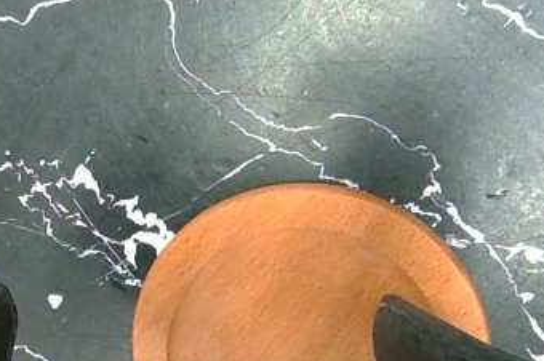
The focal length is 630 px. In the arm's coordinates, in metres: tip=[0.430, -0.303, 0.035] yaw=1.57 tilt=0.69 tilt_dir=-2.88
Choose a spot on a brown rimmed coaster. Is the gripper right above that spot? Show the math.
Brown rimmed coaster: at (261, 297)
Spot straight below the gripper: (201, 293)
Gap right in the image ~ 0.015 m
Gap up in the image ~ -0.001 m
Image right, in the arm's axes = (cos(yaw), sin(yaw)) = (cos(1.57), sin(1.57)) = (0.001, 1.000)
Image up, in the arm's axes = (-sin(yaw), cos(yaw)) = (-1.000, 0.001)
Move = gap right * image right + gap up * image up = 0.015 * (0.001, 1.000) + (-0.001) * (-1.000, 0.001) = (0.001, 0.015) m
Goal = tip + move = (0.430, -0.303) + (0.001, 0.015) = (0.431, -0.288) m
Length of the move = sqrt(0.001**2 + 0.015**2) = 0.015 m
Lined up (within 0.02 m)? 0.015 < 0.02, so yes
